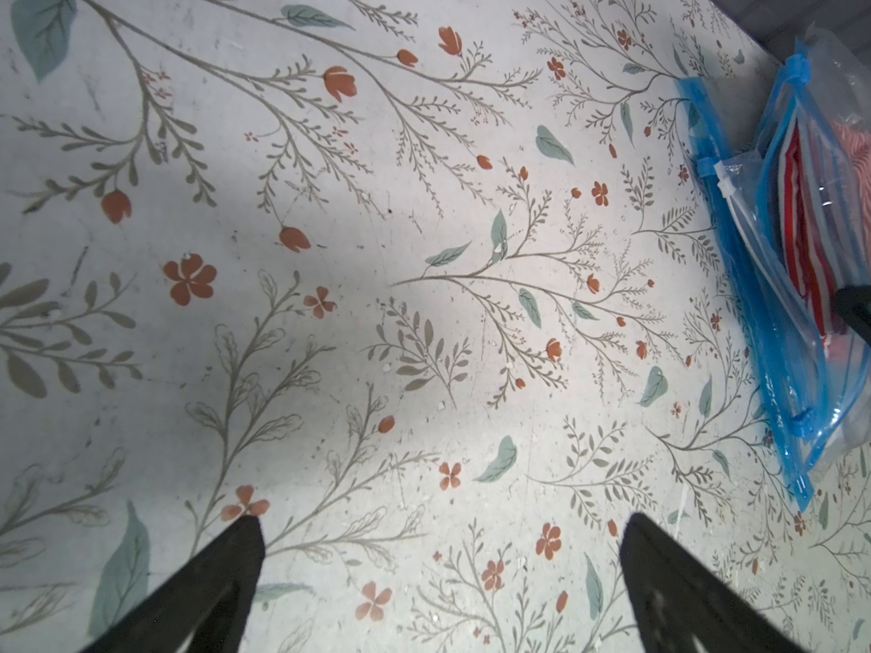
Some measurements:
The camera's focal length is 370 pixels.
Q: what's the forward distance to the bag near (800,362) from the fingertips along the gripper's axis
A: About 7.1 in along the axis.
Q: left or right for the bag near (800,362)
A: Should be right.
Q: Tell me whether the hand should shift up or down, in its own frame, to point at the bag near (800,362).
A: Move down.
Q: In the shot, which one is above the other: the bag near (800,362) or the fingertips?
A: In the shot, the bag near (800,362) is above the fingertips.
